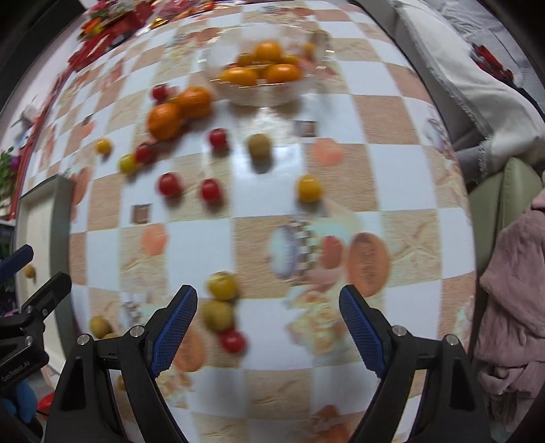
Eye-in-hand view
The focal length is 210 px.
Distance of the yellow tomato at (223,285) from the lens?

~5.8in

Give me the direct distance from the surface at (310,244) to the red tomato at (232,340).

~3.8in

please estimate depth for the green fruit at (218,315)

~5.6in

